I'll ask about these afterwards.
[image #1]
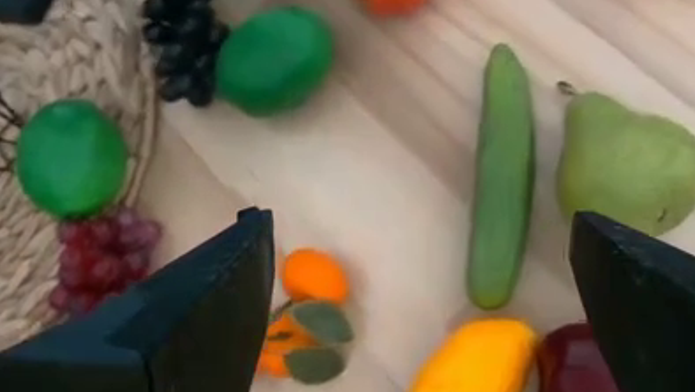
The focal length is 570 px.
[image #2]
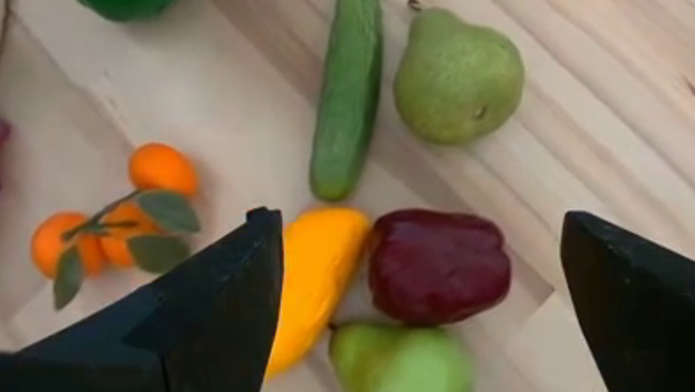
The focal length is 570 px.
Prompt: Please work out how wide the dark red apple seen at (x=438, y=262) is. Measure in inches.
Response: 3.2

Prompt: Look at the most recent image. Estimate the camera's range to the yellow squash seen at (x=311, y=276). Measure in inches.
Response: 13.0

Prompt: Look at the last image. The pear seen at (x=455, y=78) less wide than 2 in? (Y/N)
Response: N

